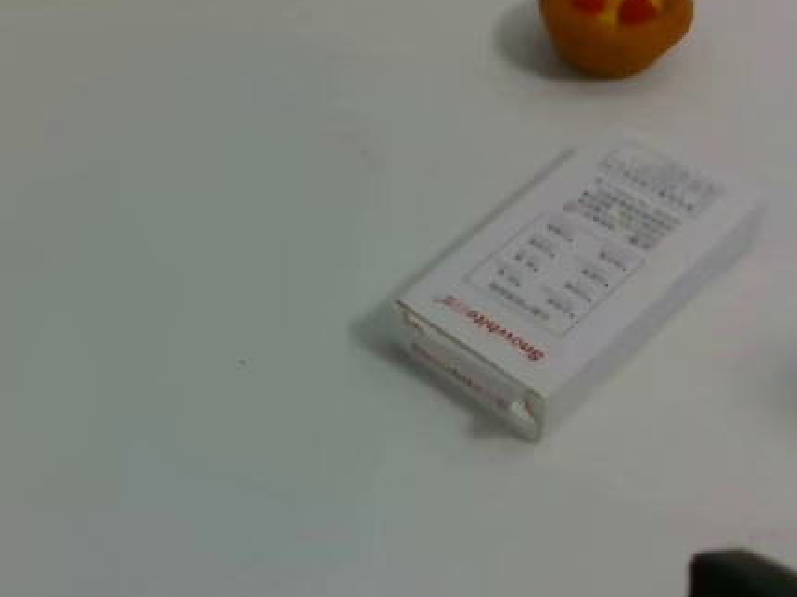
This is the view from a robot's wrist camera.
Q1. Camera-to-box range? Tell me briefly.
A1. About 45.7cm from the camera.

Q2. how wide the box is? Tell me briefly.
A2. Roughly 8.2cm.

